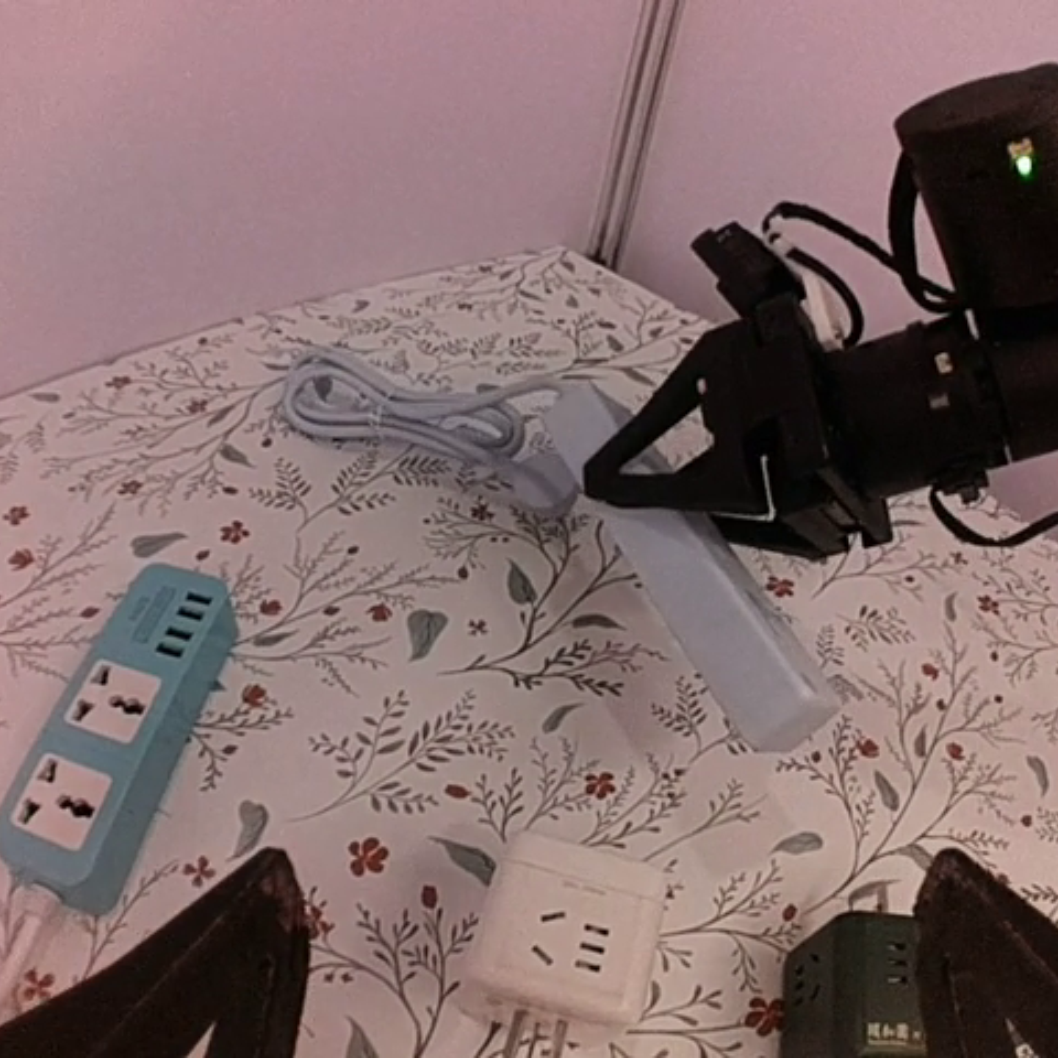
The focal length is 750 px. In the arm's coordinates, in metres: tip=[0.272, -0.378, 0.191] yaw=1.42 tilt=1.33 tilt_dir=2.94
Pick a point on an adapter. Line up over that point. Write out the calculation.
Adapter: pixel (82, 799)
Going straight down, the gripper lands: below the image
Offset right in the image ≈ -0.165 m
Offset up in the image ≈ 0.064 m
Image right, in the arm's axes = (cos(yaw), sin(yaw)) = (cos(1.42), sin(1.42)) = (0.150, 0.989)
Image up, in the arm's axes = (-sin(yaw), cos(yaw)) = (-0.989, 0.150)
Move = offset right × image right + offset up × image up = -0.165 × (0.150, 0.989) + 0.064 × (-0.989, 0.150) = (-0.088, -0.154) m
Goal = tip + move = (0.272, -0.378) + (-0.088, -0.154) = (0.184, -0.532) m
Length of the move = √((-0.088)² + (-0.154)²) = 0.177 m
Lined up before moving (within 0.02 m)? 0.177 ≥ 0.02, so no
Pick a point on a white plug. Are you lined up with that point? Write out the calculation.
White plug: pixel (558, 964)
Going straight down, the gripper lands: below the image
Offset right in the image ≈ 0.014 m
Offset up in the image ≈ 0.032 m
Image right, in the arm's axes = (cos(yaw), sin(yaw)) = (cos(1.42), sin(1.42)) = (0.150, 0.989)
Image up, in the arm's axes = (-sin(yaw), cos(yaw)) = (-0.989, 0.150)
Move = offset right × image right + offset up × image up = 0.014 × (0.150, 0.989) + 0.032 × (-0.989, 0.150) = (-0.030, 0.019) m
Goal = tip + move = (0.272, -0.378) + (-0.030, 0.019) = (0.242, -0.359) m
Length of the move = √((-0.030)² + 0.019²) = 0.036 m
Lined up (within 0.02 m)? 0.036 ≥ 0.02, so no
